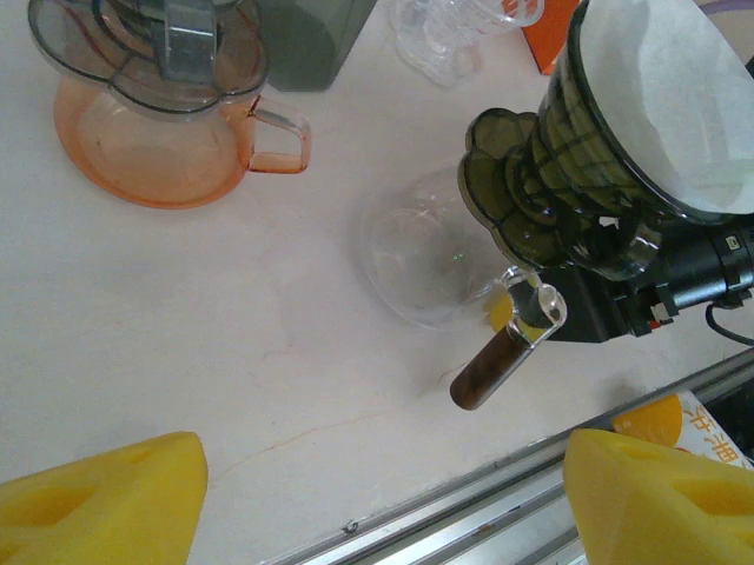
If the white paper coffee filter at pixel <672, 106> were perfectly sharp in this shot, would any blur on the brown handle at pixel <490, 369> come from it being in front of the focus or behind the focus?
behind the focus
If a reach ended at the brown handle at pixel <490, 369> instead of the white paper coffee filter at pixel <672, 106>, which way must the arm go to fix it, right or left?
right
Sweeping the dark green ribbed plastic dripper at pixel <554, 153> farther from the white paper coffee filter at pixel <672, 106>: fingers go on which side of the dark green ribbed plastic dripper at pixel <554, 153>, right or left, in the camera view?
right
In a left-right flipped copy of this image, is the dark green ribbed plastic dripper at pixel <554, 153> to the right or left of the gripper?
left
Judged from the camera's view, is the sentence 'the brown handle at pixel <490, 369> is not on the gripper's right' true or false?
false
